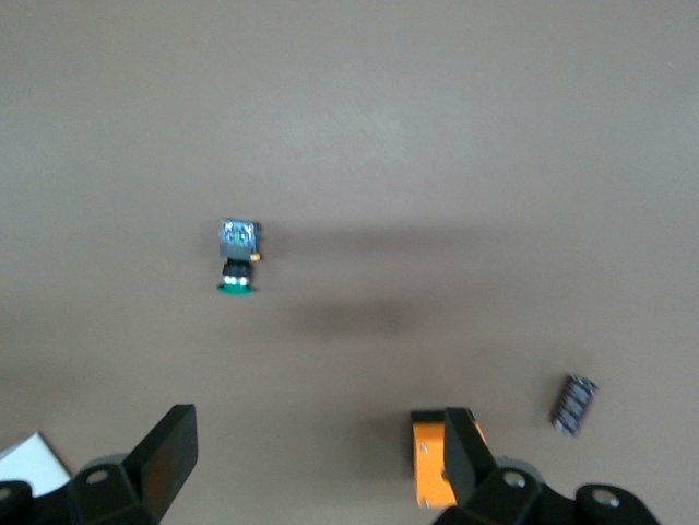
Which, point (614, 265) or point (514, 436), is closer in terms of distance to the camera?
point (614, 265)

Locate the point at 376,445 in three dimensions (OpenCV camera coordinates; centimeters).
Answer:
(2.9, 21.7, 50.5)

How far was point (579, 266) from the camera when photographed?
0.457m

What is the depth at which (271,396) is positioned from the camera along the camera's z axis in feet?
1.628

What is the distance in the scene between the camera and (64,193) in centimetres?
45.6

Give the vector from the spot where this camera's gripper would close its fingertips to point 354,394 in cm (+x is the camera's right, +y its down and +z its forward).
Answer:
(1.3, 9.2, 32.9)

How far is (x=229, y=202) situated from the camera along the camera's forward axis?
1.491 feet

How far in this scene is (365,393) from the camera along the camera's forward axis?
49.2 centimetres

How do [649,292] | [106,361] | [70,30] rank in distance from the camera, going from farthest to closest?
[106,361] → [649,292] → [70,30]

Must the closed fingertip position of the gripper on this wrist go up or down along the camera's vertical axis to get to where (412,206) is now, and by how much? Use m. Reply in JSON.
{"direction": "up", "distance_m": 0.121}

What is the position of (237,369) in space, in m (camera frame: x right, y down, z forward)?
(-0.133, 0.122, 0.491)

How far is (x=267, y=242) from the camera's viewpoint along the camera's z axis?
0.462m

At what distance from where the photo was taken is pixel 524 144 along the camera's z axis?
434 millimetres

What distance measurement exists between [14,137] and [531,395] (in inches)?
25.06

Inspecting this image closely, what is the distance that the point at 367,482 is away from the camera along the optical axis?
1.691 ft

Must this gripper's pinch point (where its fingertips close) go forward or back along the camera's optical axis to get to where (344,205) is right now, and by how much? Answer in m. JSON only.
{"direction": "forward", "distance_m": 0.288}

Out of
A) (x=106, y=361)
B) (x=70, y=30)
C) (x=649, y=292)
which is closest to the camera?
(x=70, y=30)

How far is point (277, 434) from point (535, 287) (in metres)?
0.344

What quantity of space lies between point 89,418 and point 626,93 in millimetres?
700

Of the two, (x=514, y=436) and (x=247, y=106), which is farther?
(x=514, y=436)

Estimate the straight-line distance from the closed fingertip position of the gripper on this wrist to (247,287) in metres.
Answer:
0.303

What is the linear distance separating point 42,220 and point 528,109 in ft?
1.751

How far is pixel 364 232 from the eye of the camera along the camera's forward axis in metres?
0.457

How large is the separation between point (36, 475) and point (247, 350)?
284mm

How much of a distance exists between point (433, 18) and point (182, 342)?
1.436 ft

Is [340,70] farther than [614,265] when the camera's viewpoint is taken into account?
No

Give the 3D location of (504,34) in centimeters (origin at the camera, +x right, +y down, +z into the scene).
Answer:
(15.0, -22.7, 41.4)
